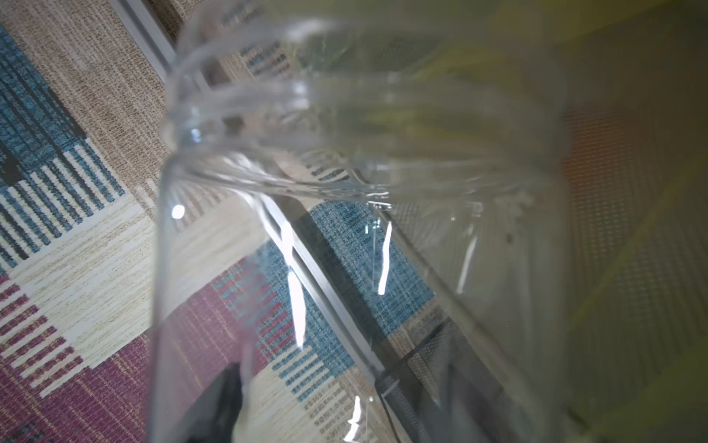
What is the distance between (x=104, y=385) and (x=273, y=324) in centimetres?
24.4

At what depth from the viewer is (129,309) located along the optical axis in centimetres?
33.3

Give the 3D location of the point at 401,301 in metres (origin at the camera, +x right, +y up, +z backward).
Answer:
(0.080, -0.111, -0.340)

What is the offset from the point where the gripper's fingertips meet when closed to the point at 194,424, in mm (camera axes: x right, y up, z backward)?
(-39, -2, 29)

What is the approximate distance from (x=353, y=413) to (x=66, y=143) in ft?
1.65

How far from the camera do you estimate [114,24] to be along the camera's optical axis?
0.994ft

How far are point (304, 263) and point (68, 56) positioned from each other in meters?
0.37

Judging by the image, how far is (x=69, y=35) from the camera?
297 mm

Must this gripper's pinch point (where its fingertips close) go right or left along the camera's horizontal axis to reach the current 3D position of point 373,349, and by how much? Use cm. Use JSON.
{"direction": "right", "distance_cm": 4.4}

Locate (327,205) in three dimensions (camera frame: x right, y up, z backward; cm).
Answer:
(-2.0, 1.2, -33.3)

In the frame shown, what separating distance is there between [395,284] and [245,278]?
0.20 metres

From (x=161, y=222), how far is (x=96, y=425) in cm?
27.5

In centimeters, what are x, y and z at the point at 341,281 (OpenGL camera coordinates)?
(-0.1, -8.6, -34.1)

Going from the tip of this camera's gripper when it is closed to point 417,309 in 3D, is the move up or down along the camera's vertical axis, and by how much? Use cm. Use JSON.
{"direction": "down", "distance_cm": 7.0}

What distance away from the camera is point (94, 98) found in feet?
1.01

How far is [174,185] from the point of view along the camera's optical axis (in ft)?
1.06

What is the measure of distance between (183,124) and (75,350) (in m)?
0.31

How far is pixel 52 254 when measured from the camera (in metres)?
0.31

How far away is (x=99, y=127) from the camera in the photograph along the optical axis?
312 mm

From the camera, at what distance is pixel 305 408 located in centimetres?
35.3

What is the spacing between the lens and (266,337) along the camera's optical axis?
0.33m

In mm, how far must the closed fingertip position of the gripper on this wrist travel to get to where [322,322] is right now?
266
